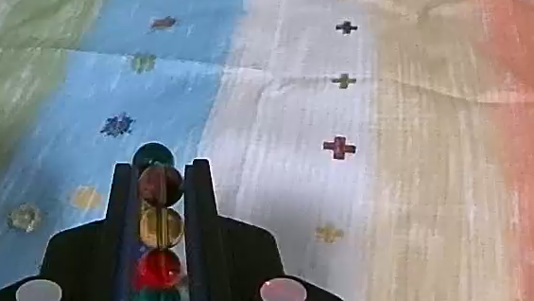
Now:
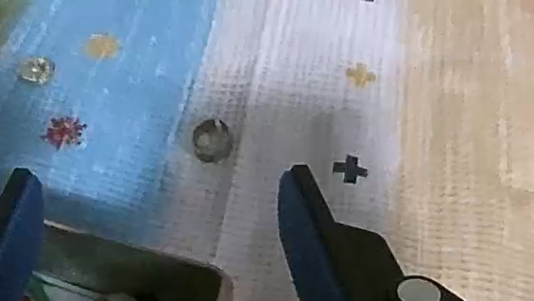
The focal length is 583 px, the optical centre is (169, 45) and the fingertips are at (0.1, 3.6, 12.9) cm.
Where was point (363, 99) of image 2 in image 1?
[331, 256]
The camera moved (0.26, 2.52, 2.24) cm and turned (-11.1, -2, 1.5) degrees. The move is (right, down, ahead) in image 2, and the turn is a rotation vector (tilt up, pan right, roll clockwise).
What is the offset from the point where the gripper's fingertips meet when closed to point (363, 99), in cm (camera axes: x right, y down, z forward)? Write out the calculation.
Match in image 1: (331, 256)
Lens distortion: too large to triangulate
Depth by eye ~ 27.6 cm
Right of the camera ~ 9.6 cm
Down from the camera ~ 2.7 cm
From the fingertips = (right, down, depth) - fingertips = (9.6, 2.7, 27.6) - (0.1, 3.6, 12.9) = (9.5, -0.9, 14.7) cm
Between the fingers? no
